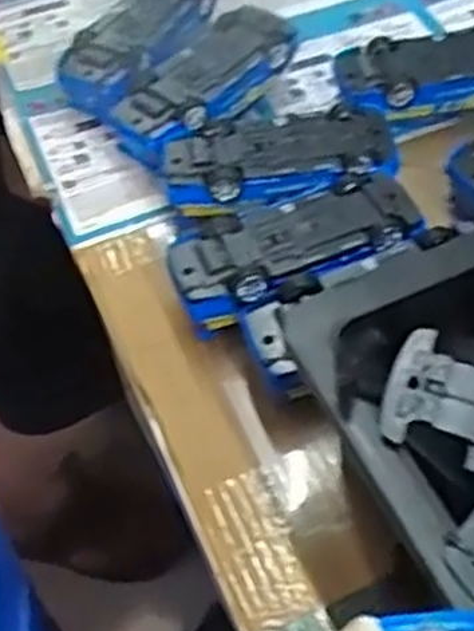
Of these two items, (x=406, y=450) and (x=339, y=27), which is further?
(x=339, y=27)

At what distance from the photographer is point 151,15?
58.3 centimetres

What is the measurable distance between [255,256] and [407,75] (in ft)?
0.57

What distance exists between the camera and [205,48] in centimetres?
55.6

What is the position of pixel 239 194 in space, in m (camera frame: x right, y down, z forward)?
(0.001, -0.066, 0.485)

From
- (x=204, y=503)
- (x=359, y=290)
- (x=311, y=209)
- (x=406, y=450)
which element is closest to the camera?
(x=406, y=450)

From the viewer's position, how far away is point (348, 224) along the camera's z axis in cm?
45.4

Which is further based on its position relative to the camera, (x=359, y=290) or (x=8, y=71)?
(x=8, y=71)

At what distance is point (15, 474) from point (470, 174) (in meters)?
0.77

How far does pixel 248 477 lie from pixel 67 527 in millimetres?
754

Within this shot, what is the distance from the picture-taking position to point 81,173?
0.55 metres

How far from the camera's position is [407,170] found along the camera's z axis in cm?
52.8

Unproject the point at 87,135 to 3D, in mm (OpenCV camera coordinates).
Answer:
(-94, -113, 564)

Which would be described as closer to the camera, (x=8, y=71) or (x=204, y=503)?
(x=204, y=503)

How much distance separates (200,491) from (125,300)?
125mm

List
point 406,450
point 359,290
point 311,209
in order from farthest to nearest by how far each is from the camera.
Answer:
point 311,209 → point 359,290 → point 406,450

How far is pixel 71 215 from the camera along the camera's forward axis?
0.53 m

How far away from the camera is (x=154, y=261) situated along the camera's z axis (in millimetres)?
503

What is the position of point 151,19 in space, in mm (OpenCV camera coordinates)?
(-56, -195, 581)

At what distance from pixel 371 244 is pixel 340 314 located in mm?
98

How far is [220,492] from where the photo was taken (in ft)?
1.37

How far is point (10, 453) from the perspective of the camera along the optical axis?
108.3 cm

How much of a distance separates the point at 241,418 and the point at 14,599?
56.0 centimetres
